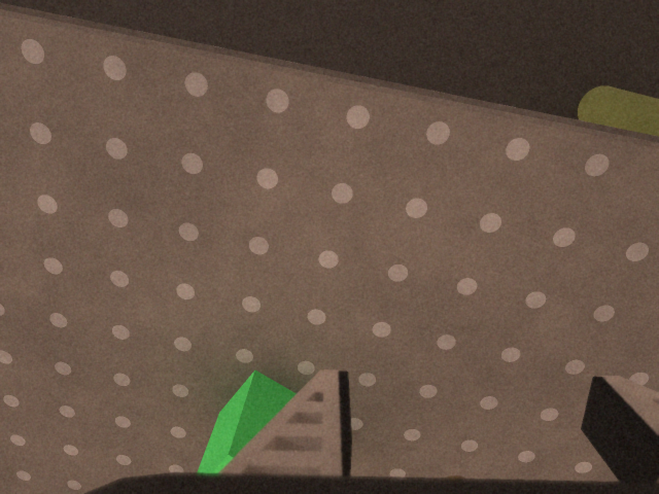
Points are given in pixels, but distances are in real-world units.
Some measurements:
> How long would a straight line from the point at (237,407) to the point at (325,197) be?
0.120 meters.
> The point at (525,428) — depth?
0.259 meters.
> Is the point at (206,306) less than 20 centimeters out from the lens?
No.
